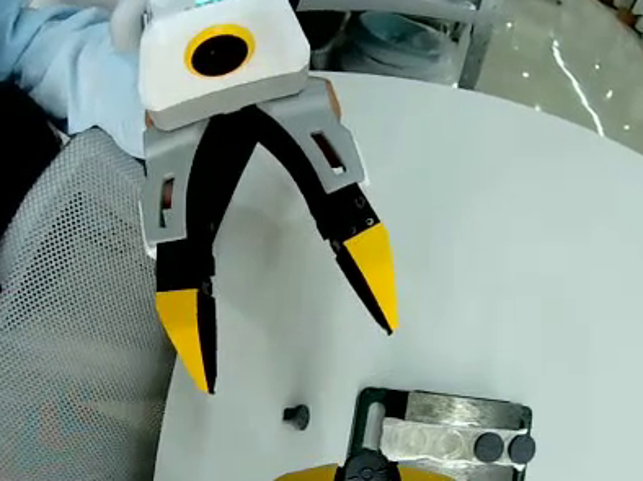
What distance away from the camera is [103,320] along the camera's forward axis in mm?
256

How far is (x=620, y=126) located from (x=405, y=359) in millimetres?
2326

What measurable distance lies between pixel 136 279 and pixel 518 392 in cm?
33.6

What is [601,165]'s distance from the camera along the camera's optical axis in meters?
0.325

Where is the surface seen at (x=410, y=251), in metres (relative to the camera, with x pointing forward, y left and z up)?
(0.283, -0.075, -0.009)

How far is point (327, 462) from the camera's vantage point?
0.676 feet

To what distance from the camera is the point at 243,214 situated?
0.319m

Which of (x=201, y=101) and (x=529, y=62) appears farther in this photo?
(x=529, y=62)

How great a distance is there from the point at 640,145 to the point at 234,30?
241.0 centimetres

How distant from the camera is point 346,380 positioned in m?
0.236

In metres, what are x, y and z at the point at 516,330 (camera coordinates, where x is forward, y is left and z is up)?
(0.240, -0.158, -0.070)

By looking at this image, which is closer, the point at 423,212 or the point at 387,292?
the point at 387,292

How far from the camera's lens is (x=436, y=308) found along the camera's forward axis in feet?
0.841

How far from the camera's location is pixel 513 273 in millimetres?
265

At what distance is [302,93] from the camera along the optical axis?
0.537ft

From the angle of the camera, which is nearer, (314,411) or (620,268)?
(314,411)

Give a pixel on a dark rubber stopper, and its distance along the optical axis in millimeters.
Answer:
(366, 473), 102 millimeters

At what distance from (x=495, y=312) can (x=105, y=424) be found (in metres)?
0.377
